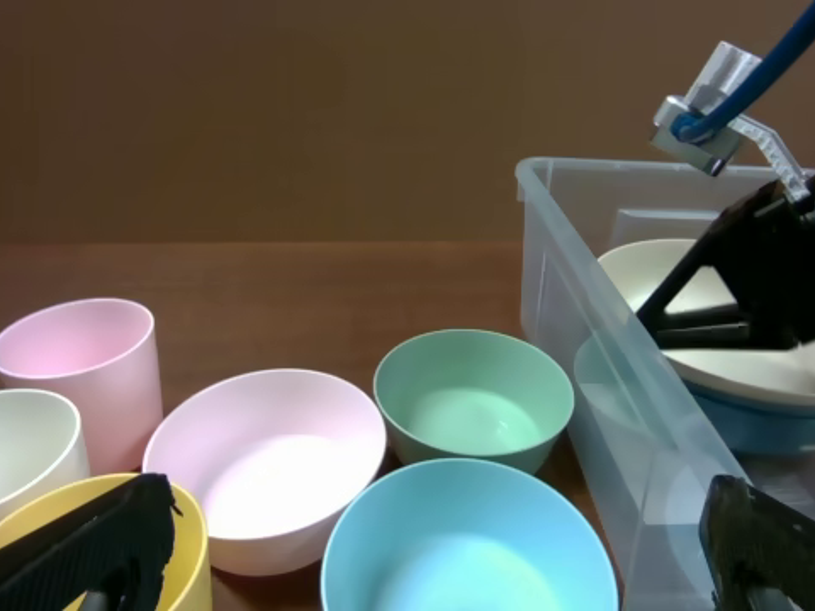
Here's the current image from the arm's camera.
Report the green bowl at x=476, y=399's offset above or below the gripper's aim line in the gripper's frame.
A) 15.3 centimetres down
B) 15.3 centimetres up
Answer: A)
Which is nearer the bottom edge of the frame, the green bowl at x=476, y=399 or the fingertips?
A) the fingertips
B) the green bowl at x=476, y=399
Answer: A)
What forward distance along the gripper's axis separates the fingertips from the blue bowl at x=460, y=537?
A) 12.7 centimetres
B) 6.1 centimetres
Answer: A)
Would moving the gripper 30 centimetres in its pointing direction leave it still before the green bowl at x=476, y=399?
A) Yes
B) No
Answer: B)
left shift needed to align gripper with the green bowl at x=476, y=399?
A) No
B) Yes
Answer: A)
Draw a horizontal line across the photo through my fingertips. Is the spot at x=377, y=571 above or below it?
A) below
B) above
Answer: A)
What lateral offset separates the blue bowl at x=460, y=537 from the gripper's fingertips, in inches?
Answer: 0.4 inches right
